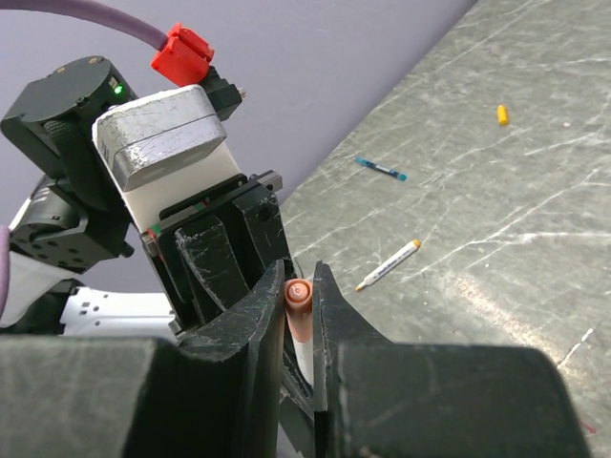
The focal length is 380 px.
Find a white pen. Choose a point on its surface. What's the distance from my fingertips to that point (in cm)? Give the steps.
Where the fingertips would meet: pixel (299, 274), depth ≈ 14.9 cm
White pen: pixel (410, 248), depth ≈ 53.1 cm
Forward = object depth − fingertip depth = 53.1 − 14.9 = 38.2 cm
Right of the fingertips ≈ 14.4 cm
Down from the fingertips ≈ 1.1 cm
Distance = √(forward² + right² + down²) = √(38.2² + 14.4² + 1.1²) = 40.8 cm
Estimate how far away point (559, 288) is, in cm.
41.3
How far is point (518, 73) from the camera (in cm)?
59.5
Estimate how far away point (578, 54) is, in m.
0.556
